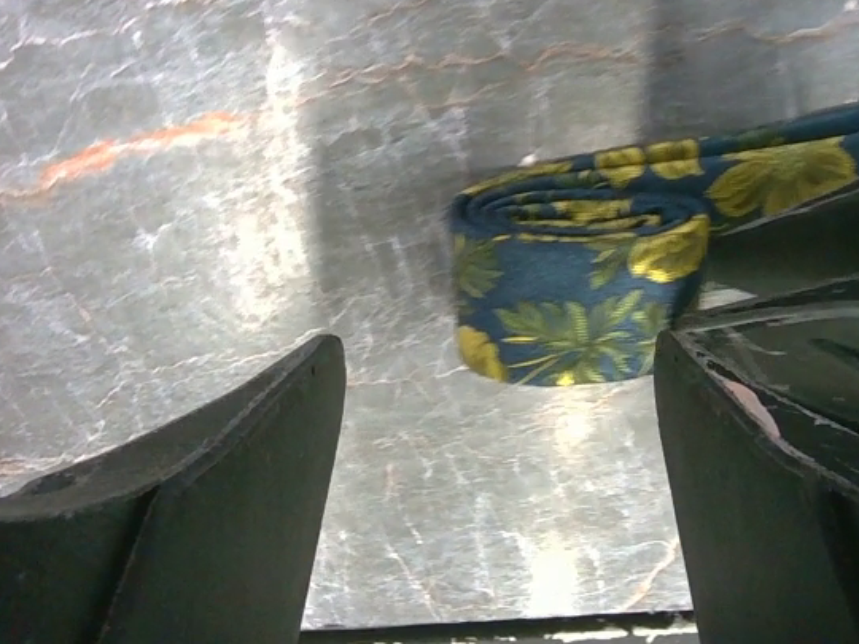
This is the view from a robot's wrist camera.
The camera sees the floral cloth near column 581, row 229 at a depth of 0.170 m.
